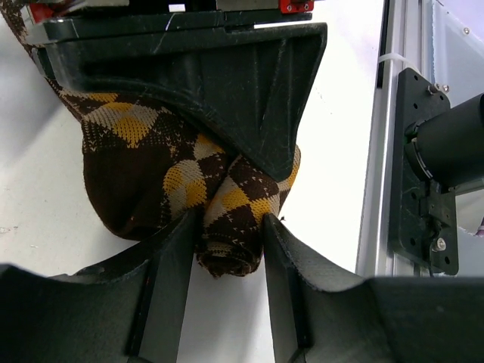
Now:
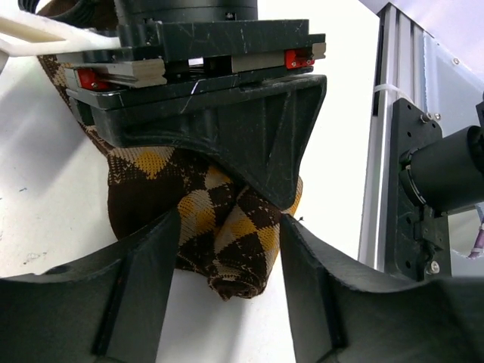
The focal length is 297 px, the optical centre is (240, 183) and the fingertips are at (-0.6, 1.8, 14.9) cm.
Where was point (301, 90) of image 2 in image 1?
[298, 39]
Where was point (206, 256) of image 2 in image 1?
[195, 231]
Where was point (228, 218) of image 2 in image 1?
[219, 190]
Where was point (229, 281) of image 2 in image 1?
[219, 257]
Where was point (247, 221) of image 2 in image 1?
[239, 192]
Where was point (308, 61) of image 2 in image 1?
[306, 6]
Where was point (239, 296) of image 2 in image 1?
[231, 274]
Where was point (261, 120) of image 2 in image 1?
[253, 76]
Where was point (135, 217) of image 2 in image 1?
[116, 189]
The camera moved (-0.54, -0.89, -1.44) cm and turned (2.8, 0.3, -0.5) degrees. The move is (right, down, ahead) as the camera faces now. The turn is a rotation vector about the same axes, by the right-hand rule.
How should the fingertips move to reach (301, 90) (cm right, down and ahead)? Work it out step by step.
Match in image 1: (298, 39)
Lens distortion: small
Corrected for the turn = (298, 39) rotated by (-2.8, -0.3, 0.5) degrees = (296, 57)
Shift in y = 57 − 90 = -33 px
Pixels from centre = 57 − 183 = -126 px
Depth = (focal length × move down − pixels from centre × move ahead) ÷ shift = (297 × (-0.89) − (-126) × (-1.44)) ÷ (-33) = (-264.33 − 181.44) ÷ (-33) = -445.77 ÷ (-33) = 13.5 cm
Right of the camera = (x − centre x) × depth ÷ focal length = (301 − 240) × 13.5 ÷ 297 = 2.8 cm
Down from the camera = (y − centre y) × depth ÷ focal length = (90 − 183) × 13.5 ÷ 297 = -4.2 cm
From the fingertips = (right, down, depth) − fingertips = (2.8, -4.2, 13.5) − (-0.6, 1.8, 14.9) = (3.4, -6.0, -1.4) cm
Would closing now pinch that exact spot? no
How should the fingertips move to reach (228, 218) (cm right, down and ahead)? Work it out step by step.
Match in image 1: (219, 190)
Lens distortion: small
Corrected for the turn = (219, 190) rotated by (-2.8, -0.3, 0.5) degrees = (217, 204)
Shift in y = 204 − 218 = -14 px
Pixels from centre = 204 − 183 = 21 px
Depth = (focal length × move down − pixels from centre × move ahead) ÷ shift = (297 × (-0.89) − 21 × (-1.44)) ÷ (-14) = (-264.33 − (-30.24)) ÷ (-14) = -234.09 ÷ (-14) = 16.7 cm
Right of the camera = (x − centre x) × depth ÷ focal length = (228 − 240) × 16.7 ÷ 297 = -0.7 cm
Down from the camera = (y − centre y) × depth ÷ focal length = (218 − 183) × 16.7 ÷ 297 = 2.0 cm
From the fingertips = (right, down, depth) − fingertips = (-0.7, 2.0, 16.7) − (-0.6, 1.8, 14.9) = (-0.1, 0.2, 1.8) cm
Would closing now pinch that exact spot? maybe
